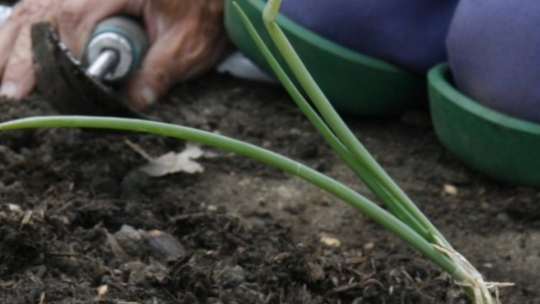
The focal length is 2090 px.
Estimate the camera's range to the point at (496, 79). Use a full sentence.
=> Seen from the camera, the point at (496, 79) lies at a depth of 5.4 feet.
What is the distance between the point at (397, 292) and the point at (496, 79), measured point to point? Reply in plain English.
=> Straight-line distance, the point at (397, 292) to the point at (496, 79): 1.0 feet.
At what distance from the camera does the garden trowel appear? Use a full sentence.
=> The depth at the garden trowel is 5.6 feet.
